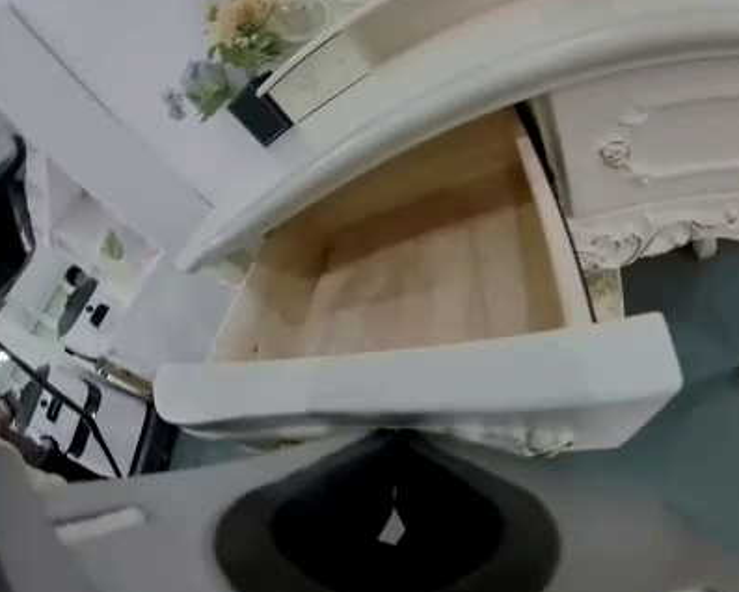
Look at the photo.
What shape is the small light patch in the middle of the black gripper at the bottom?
Roughly a diamond

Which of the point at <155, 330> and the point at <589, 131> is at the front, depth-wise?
the point at <589, 131>

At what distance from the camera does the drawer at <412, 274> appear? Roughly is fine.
around 292 mm

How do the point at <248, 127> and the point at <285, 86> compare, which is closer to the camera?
the point at <285, 86>

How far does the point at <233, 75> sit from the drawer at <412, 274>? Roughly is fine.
around 619 mm

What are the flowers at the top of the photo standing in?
The flowers are in a dark vase.

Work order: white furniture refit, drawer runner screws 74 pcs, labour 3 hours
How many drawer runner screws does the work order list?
74 pcs

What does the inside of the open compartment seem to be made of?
Light wood

